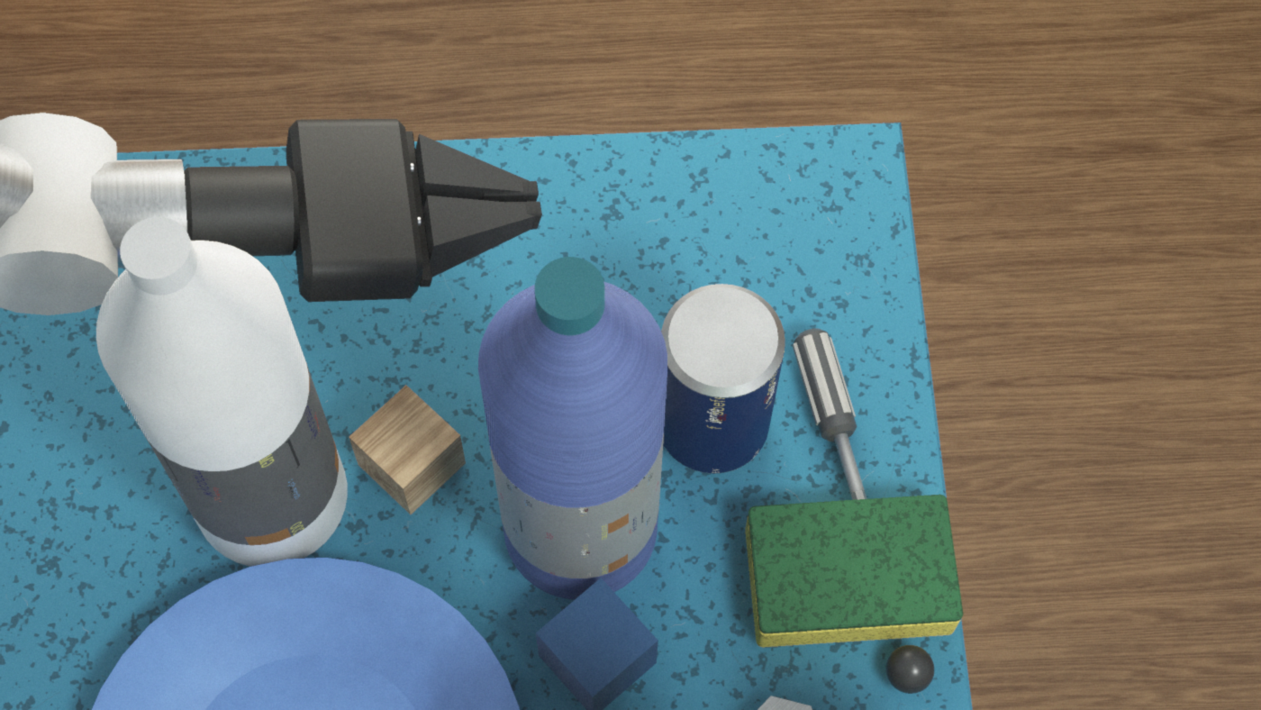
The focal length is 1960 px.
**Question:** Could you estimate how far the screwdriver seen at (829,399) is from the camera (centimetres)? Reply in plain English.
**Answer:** That's 112.8 cm.

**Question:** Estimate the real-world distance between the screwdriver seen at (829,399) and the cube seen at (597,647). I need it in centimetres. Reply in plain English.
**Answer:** Close to 20.4 cm.

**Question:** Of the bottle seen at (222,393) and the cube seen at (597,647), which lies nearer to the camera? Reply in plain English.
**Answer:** The bottle sits closer.

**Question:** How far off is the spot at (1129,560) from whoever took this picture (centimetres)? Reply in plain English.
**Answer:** The spot at (1129,560) sits about 196.6 cm away.

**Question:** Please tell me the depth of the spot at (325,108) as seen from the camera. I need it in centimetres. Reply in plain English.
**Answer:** It's 217.1 cm away.

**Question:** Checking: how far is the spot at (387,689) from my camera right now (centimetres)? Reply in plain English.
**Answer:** Approximately 107.6 cm.

